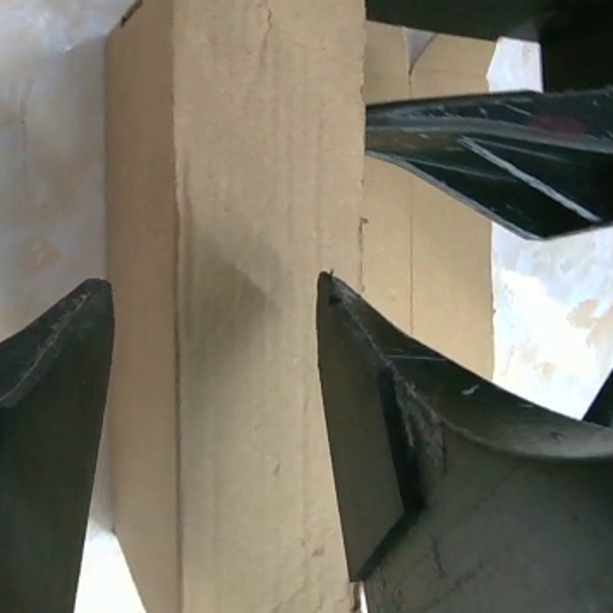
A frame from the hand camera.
The remaining forward travel before the fingers are even with the cardboard at pixel (236, 60) is 45 mm.
The off-center distance of the cardboard at pixel (236, 60) from the gripper centerline is 5 mm to the right.
